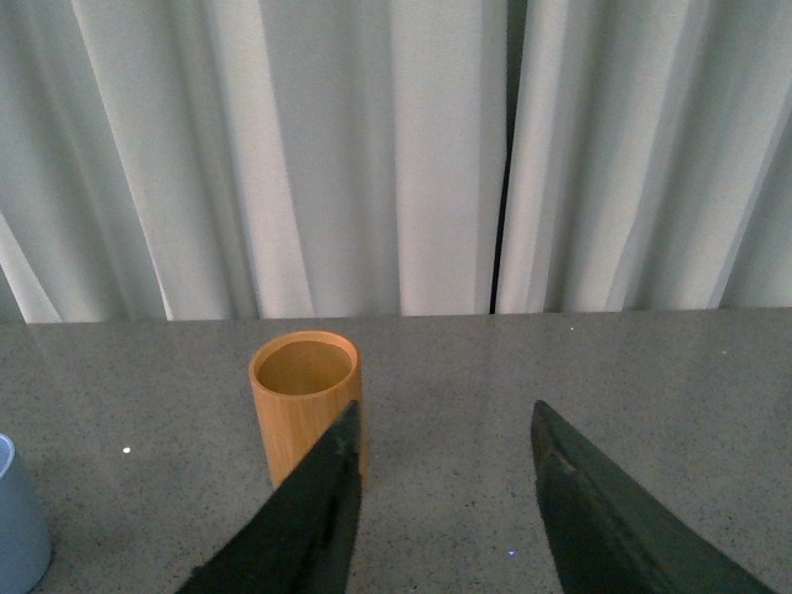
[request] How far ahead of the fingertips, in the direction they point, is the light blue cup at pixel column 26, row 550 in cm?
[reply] 12.9
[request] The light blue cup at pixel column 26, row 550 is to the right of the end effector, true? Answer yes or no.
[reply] no
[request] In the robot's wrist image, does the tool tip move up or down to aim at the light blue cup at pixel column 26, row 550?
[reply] down
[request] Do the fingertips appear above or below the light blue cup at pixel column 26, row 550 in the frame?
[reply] above
